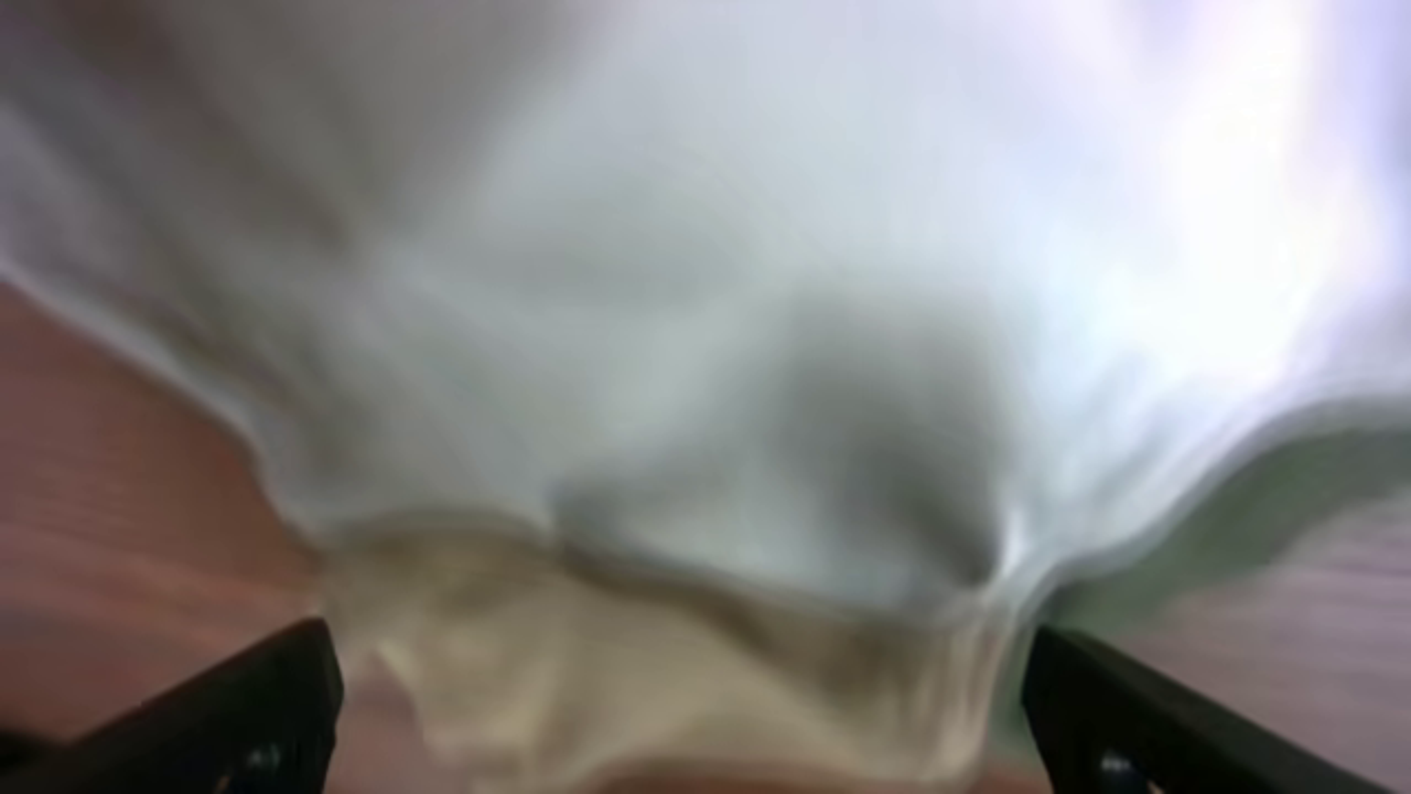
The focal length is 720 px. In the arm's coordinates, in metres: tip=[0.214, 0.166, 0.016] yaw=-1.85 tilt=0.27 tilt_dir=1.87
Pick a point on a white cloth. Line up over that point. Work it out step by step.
White cloth: at (825, 296)
Where the gripper would land: (736, 517)
Gap right in the picture: about 0.010 m
Gap up in the picture: about 0.040 m
Picture right, in the arm's axes = (cos(yaw), sin(yaw)) = (cos(-1.85), sin(-1.85)) = (-0.276, -0.961)
Picture up, in the arm's axes = (-sin(yaw), cos(yaw)) = (0.961, -0.276)
Move = gap right * picture right + gap up * picture up = 0.010 * (-0.276, -0.961) + 0.040 * (0.961, -0.276) = (0.036, -0.021) m
Goal = tip + move = (0.214, 0.166) + (0.036, -0.021) = (0.250, 0.145) m
Distance to move = sqrt(0.036^2 + (-0.021)^2) = 0.042 m
Lined up to begin with (within 0.02 m)? 0.042 >= 0.02, so no
